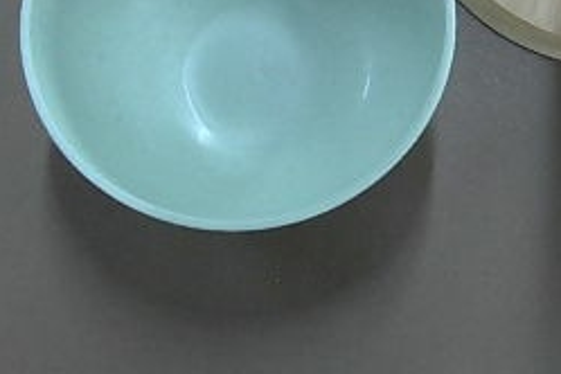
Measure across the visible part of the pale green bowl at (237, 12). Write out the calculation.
True size ~ 13.4 cm
Edges: (21, 27), (453, 27)
Apparent size = 453 - 21 = 432 px
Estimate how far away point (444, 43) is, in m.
0.33
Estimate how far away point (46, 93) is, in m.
0.32
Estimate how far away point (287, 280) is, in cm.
36.3
